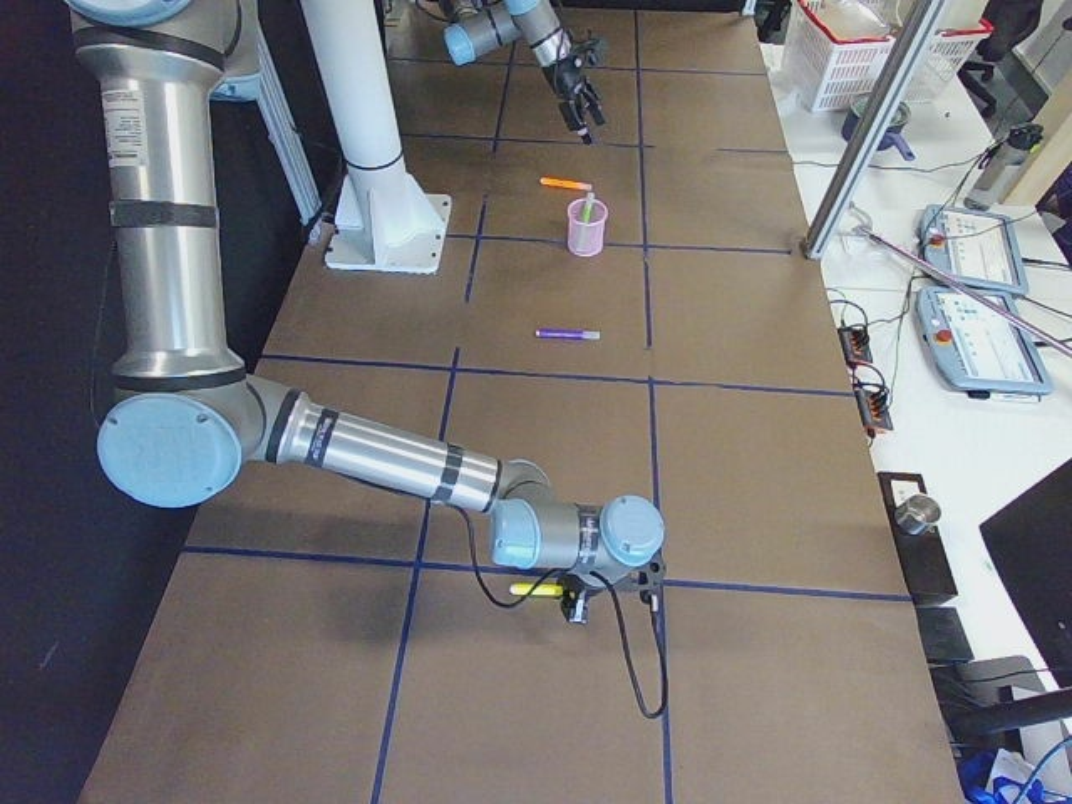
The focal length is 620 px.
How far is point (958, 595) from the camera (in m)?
1.069
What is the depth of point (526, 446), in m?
1.154
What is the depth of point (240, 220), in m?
1.324
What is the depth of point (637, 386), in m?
1.235
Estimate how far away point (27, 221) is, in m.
0.757
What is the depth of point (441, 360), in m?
1.271
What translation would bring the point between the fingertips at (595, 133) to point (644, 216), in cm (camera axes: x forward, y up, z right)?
18.5, -13.0, 13.8
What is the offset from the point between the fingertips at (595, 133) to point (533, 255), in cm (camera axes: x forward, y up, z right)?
10.3, -24.3, -13.5
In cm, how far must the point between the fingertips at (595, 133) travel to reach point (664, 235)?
29.8
